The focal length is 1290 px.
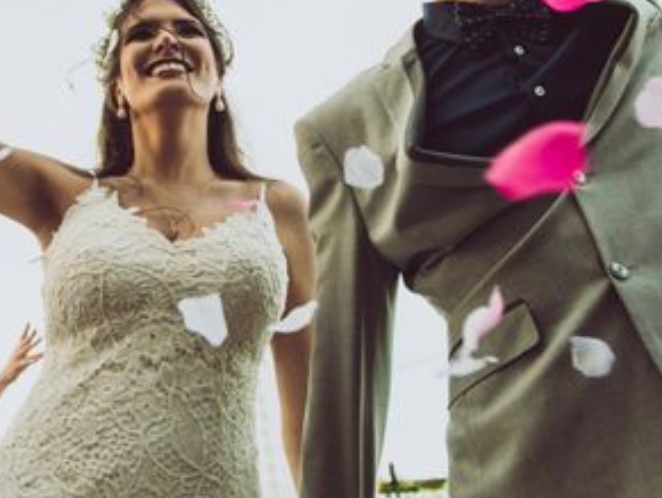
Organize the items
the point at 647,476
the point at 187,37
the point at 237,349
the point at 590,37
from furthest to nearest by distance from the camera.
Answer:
the point at 187,37, the point at 237,349, the point at 590,37, the point at 647,476

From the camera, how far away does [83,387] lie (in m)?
2.23

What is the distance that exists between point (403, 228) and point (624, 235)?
1.03 ft

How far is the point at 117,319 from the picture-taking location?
2298mm

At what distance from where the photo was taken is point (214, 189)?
265 cm

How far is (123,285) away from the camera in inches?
90.4

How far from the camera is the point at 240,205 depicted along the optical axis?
258 cm

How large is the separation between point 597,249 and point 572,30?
39cm

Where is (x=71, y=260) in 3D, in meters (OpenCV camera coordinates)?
(-0.48, 0.02, 2.34)

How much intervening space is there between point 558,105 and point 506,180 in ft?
0.53

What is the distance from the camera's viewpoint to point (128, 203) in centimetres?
255

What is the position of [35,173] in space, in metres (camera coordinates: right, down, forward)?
(-0.59, -0.15, 2.53)

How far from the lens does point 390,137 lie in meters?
1.94

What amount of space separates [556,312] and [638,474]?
25 centimetres

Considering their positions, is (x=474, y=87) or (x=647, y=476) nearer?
(x=647, y=476)

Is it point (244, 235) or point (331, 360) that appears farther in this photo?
point (244, 235)

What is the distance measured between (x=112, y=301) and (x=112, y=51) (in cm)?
82

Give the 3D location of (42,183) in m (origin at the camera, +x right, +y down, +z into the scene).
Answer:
(-0.58, -0.13, 2.54)

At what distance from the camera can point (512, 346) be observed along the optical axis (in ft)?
5.66

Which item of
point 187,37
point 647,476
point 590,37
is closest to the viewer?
point 647,476

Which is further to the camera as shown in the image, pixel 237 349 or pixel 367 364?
pixel 237 349

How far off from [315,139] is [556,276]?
48cm

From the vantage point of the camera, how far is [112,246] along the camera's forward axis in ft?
7.68
